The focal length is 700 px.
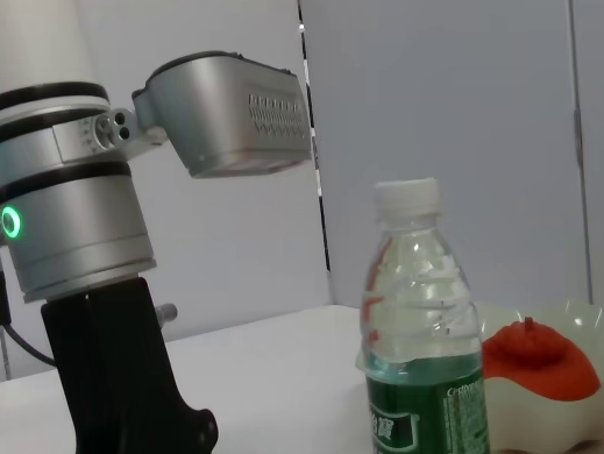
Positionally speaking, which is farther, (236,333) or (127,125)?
(236,333)

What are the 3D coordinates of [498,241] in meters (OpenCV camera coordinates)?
(0.191, 0.014, 0.683)

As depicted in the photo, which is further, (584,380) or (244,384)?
(244,384)

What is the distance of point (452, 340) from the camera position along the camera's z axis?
1.090ft

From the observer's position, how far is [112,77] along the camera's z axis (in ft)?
2.66

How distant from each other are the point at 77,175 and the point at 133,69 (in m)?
0.57

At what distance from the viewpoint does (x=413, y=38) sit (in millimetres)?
745

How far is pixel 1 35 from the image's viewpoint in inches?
11.20

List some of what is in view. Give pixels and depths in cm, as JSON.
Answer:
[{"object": "orange", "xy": [531, 357], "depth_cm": 44.6}]

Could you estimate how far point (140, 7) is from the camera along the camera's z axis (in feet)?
2.70

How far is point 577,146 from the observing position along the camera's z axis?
594 mm

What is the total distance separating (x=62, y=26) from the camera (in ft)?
0.97

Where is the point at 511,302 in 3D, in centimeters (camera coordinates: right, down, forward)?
(20.3, 7.3, 68.2)

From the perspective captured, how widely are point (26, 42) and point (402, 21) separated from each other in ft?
1.76

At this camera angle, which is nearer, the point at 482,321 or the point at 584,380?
the point at 584,380

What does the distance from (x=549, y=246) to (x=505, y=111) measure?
13.1cm

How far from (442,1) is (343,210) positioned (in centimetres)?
29.6

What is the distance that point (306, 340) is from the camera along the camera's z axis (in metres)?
0.77
